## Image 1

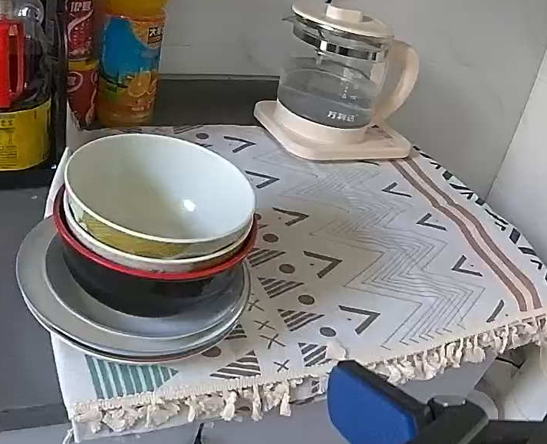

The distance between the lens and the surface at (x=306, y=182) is 74.2 centimeters.
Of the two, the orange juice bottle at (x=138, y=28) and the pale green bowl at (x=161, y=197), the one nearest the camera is the pale green bowl.
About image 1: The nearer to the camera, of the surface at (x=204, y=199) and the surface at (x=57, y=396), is the surface at (x=57, y=396).
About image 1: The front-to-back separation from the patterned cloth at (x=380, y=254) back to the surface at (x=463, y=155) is 64.9 centimeters.
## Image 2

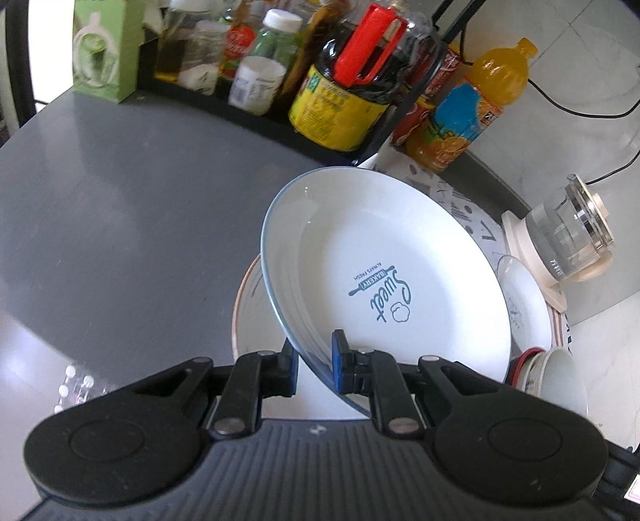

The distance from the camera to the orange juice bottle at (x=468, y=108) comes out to 33.4 centimeters.
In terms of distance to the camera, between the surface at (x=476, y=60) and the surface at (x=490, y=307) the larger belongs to the surface at (x=476, y=60).
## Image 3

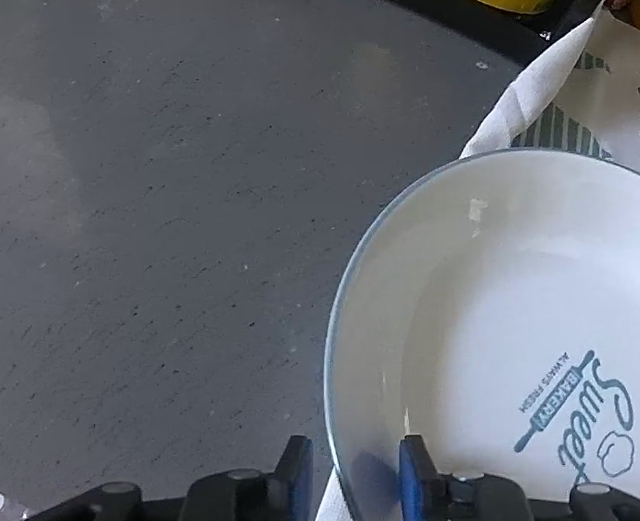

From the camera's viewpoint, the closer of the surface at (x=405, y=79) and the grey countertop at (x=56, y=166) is the grey countertop at (x=56, y=166).
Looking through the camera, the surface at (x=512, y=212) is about 20.5 centimeters away.
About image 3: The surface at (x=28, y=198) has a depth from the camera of 20.0 centimeters.
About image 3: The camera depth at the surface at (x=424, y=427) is 17.2 centimeters.
